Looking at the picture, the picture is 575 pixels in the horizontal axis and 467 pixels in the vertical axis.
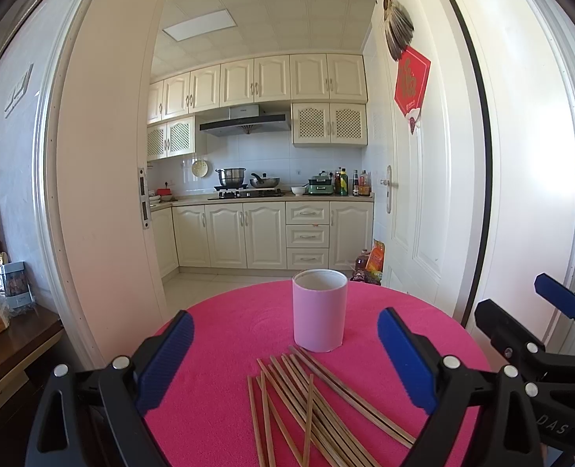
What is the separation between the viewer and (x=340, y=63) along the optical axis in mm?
2000

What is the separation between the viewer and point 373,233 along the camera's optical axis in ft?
7.13

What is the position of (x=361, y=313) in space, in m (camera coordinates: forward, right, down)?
(0.441, 0.145, 0.155)

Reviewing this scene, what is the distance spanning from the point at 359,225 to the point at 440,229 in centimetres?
159.8

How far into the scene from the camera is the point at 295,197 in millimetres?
2239

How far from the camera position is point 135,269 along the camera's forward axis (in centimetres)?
45.7

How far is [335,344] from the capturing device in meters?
0.34

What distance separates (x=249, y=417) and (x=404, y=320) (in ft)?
1.07

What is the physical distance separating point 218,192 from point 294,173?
0.89 m

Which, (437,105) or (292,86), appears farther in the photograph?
(292,86)

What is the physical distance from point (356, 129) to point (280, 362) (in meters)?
2.42

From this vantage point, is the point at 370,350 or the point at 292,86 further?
the point at 292,86

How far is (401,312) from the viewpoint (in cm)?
43.0

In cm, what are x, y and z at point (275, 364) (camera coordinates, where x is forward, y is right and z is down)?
(30.3, -1.7, 18.3)

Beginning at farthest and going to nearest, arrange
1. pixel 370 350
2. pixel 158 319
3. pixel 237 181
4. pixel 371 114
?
pixel 237 181 > pixel 371 114 > pixel 158 319 > pixel 370 350

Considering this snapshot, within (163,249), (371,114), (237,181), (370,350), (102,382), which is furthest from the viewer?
(237,181)

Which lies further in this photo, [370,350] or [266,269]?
[266,269]

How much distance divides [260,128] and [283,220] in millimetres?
1060

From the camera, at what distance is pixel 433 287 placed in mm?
657

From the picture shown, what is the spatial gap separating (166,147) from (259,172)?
118.4 centimetres

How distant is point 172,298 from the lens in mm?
1963

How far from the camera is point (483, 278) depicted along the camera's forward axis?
442 millimetres

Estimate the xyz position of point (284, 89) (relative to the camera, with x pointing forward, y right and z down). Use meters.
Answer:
(2.140, -0.026, -1.459)
